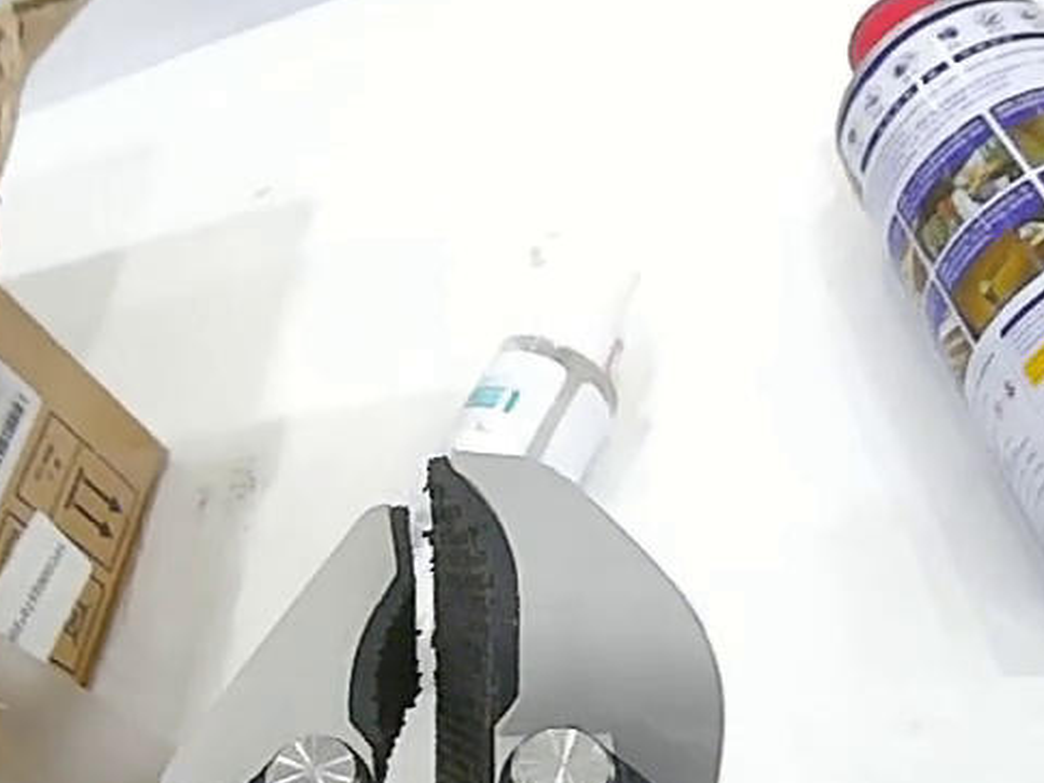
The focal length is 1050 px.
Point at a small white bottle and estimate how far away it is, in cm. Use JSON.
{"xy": [546, 391], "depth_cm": 29.4}
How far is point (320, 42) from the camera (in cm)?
52.3
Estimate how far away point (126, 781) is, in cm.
29.9
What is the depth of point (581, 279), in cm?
34.6
